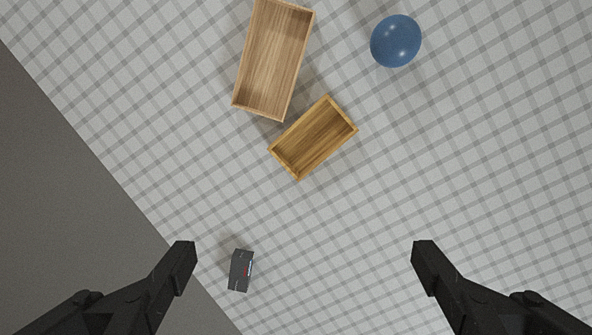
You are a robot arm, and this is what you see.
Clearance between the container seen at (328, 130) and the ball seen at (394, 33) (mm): 67mm
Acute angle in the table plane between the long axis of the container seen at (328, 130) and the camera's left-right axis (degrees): 43 degrees
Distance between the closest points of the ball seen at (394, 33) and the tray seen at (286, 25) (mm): 69mm
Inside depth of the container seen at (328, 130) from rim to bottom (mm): 18mm
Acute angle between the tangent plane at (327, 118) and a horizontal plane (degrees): 0 degrees
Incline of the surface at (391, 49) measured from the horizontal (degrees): 30 degrees
